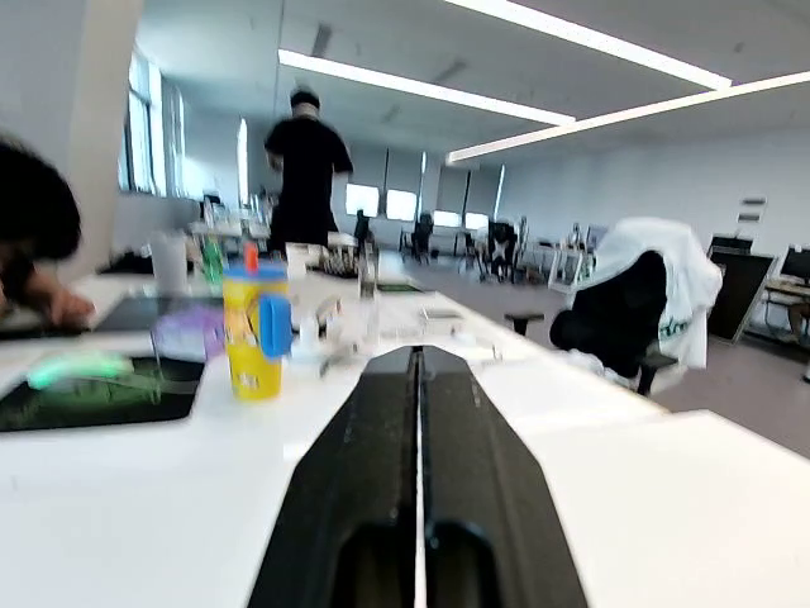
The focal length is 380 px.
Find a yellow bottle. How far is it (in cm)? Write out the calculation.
Position in the image: (255, 291)
Edge pixels: (254, 262), (261, 397)
Size in the image = √((261 - 254)² + (397 - 262)²) = 135 px
True size ≈ 20.1 cm
Distance from the camera = focal length · true size / size in the image = 380 · 20.1 / 135 = 56.6 cm
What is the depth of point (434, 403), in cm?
7.1
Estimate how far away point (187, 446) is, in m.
0.47
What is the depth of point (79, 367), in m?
0.57
